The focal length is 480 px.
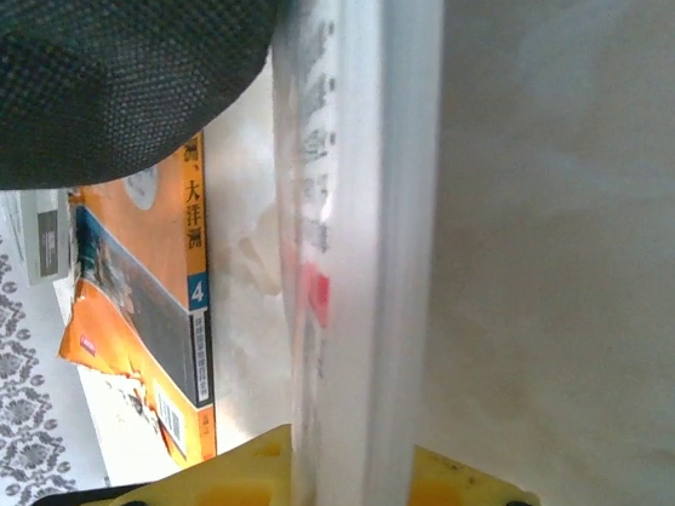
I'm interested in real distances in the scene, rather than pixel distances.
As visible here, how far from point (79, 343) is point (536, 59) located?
1.074 feet

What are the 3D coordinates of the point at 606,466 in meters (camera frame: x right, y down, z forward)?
(0.045, 0.035, 0.078)

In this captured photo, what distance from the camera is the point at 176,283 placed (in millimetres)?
194

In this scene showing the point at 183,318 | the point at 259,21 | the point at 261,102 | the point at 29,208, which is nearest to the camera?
the point at 259,21

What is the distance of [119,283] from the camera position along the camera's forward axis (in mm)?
257

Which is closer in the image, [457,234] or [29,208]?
[457,234]

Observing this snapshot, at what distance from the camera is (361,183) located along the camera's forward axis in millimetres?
49

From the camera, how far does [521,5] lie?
0.072 m

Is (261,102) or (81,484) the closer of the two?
(261,102)

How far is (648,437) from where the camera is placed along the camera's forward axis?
0.072 m

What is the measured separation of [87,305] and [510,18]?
30.7 cm

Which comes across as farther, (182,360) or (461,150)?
(182,360)

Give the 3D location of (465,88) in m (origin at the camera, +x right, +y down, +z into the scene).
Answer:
(0.022, -0.028, 0.083)

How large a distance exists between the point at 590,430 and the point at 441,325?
0.107 feet

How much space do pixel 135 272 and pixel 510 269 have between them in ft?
0.641

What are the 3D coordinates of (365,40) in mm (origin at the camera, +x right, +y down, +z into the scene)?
(3, -21, 49)

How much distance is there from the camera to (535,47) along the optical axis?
7.2cm

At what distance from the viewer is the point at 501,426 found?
0.304ft

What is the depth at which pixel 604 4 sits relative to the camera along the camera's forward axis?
0.064 m

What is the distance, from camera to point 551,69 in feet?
0.234

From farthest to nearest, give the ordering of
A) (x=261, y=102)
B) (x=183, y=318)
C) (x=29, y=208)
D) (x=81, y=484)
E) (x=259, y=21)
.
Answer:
1. (x=81, y=484)
2. (x=29, y=208)
3. (x=183, y=318)
4. (x=261, y=102)
5. (x=259, y=21)

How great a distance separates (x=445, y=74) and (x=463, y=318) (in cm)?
4.6
